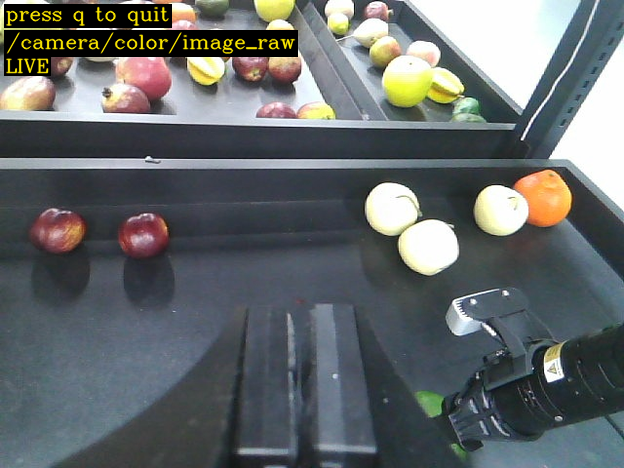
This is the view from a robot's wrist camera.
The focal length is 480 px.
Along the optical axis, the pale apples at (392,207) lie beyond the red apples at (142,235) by 0.105 m.
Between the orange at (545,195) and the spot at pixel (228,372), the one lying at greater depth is the orange at (545,195).
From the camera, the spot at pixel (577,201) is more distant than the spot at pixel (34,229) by 0.252 m.
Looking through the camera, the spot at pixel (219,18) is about 1.268 m away.
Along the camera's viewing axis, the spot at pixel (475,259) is 0.746 m out.
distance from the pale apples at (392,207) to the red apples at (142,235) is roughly 0.352 m
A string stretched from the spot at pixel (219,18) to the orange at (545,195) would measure 0.911 m.
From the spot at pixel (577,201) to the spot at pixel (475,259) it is 0.253 m.
